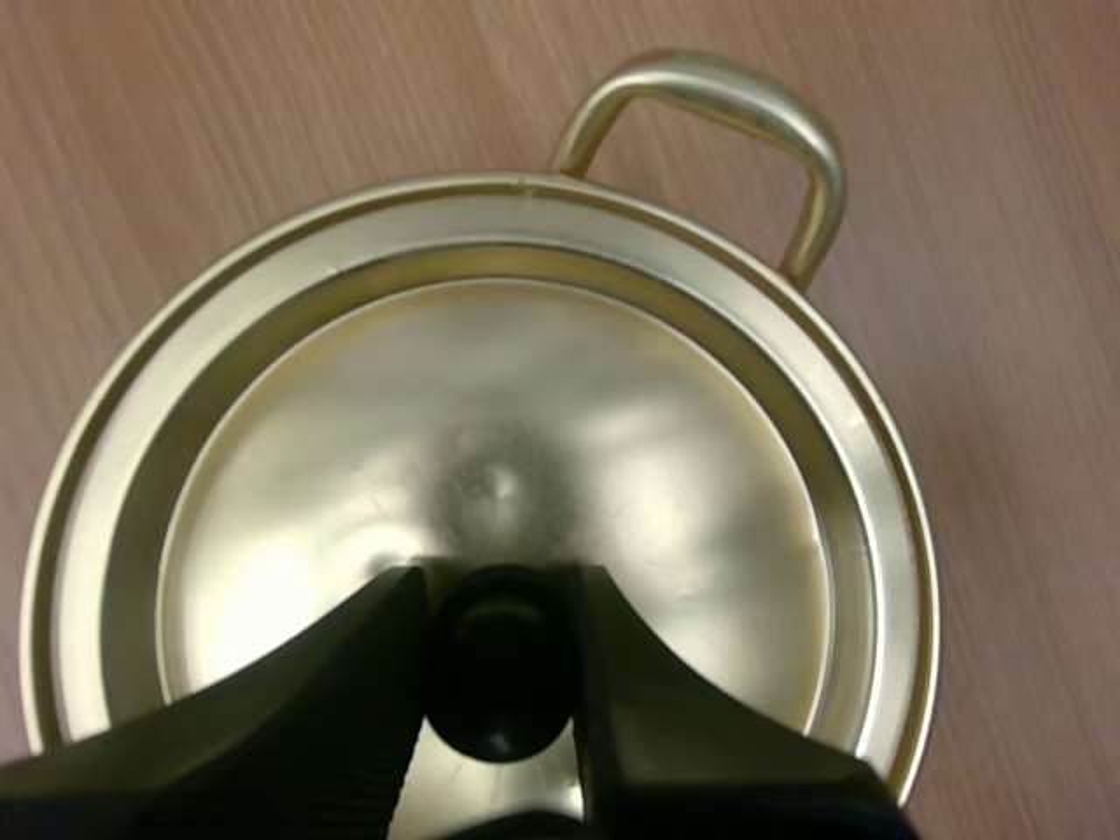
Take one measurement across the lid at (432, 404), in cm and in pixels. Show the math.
Actual size: about 14.5 cm
Edges: (101, 385), (895, 432)
Size in pixels = sqrt((895 - 101)^2 + (432 - 385)^2) = 795 px
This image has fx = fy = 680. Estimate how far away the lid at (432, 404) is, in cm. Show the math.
Distance from the camera = focal length * actual size / size in pixels = 680 * 14.5 / 795 = 12.4 cm
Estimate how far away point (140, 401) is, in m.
0.122
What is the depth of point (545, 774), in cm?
12.8
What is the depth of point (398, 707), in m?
0.102
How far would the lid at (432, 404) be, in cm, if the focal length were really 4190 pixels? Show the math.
Distance from the camera = focal length * actual size / size in pixels = 4190 * 14.5 / 795 = 76.4 cm
